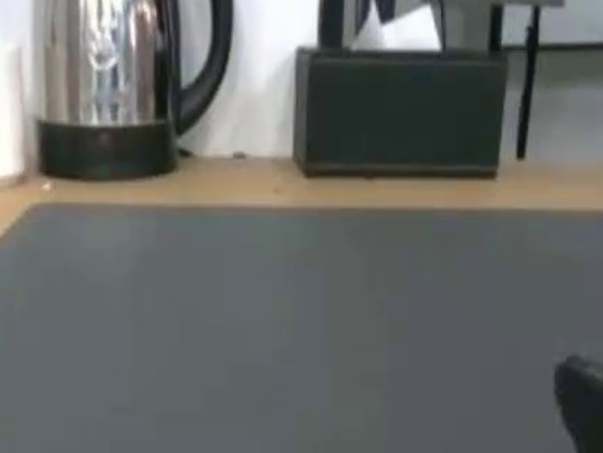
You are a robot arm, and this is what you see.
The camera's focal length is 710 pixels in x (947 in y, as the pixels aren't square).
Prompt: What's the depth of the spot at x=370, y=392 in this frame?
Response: around 0.297 m

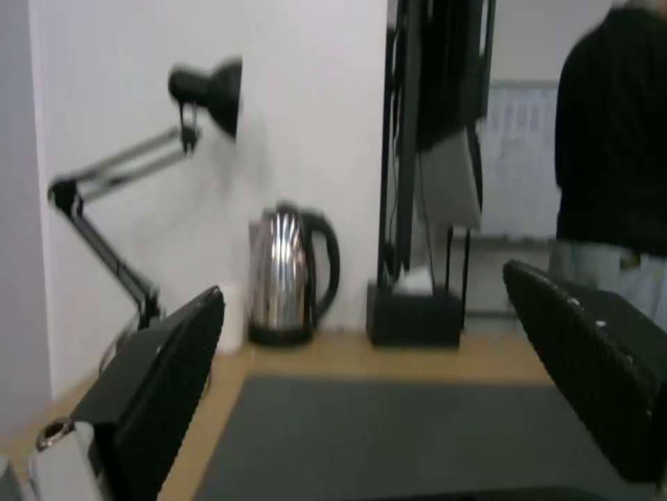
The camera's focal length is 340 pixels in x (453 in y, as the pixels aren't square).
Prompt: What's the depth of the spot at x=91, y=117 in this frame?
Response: around 0.809 m

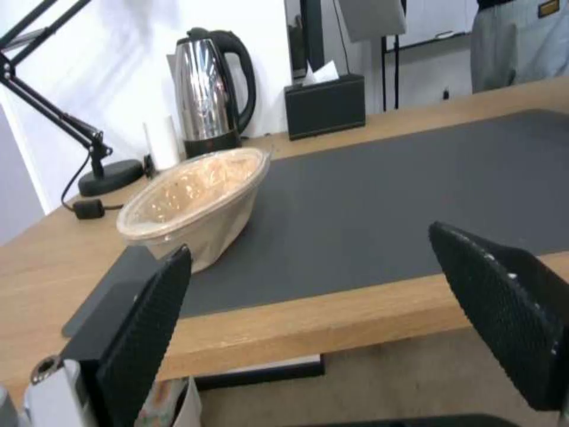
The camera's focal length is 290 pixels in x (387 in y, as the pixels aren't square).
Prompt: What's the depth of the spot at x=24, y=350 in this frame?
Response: around 0.270 m

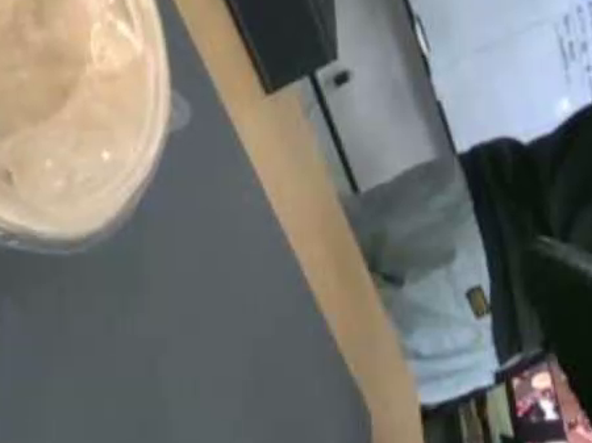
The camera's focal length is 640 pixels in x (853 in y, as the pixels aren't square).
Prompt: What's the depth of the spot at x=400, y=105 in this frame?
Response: around 3.367 m

